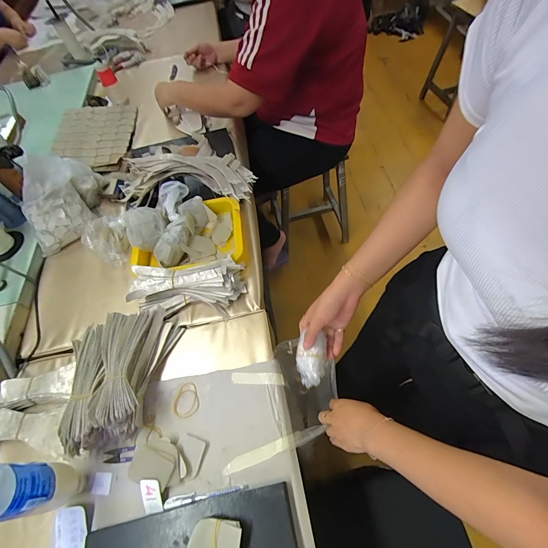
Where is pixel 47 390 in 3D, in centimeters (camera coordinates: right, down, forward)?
(-41.6, 21.4, 56.2)

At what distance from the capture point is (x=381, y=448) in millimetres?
386

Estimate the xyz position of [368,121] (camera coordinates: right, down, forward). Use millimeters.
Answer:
(599, -969, 1940)

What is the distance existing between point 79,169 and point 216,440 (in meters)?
0.731

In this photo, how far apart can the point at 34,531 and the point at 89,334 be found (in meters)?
0.307

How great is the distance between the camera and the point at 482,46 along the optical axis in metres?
0.237

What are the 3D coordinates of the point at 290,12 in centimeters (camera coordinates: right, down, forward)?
(3.7, -60.8, 71.3)

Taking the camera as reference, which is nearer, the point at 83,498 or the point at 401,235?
the point at 401,235

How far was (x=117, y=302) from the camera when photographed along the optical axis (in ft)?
2.283

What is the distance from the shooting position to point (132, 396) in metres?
0.505

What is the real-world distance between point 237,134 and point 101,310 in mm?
630

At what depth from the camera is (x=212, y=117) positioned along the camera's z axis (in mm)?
940

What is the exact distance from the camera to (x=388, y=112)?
196.6 centimetres

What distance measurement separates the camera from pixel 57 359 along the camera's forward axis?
0.628 metres

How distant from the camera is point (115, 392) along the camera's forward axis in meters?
0.498

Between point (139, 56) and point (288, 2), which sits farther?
point (139, 56)

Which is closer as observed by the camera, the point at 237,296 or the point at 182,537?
the point at 182,537

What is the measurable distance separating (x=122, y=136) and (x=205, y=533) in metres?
1.034

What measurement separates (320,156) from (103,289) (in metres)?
0.821

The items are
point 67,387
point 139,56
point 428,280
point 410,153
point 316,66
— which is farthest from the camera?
point 410,153

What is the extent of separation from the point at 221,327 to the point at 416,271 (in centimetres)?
37.8

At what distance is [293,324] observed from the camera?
135.3 centimetres

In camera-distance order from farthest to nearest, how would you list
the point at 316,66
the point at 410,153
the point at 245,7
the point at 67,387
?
the point at 410,153 → the point at 245,7 → the point at 316,66 → the point at 67,387
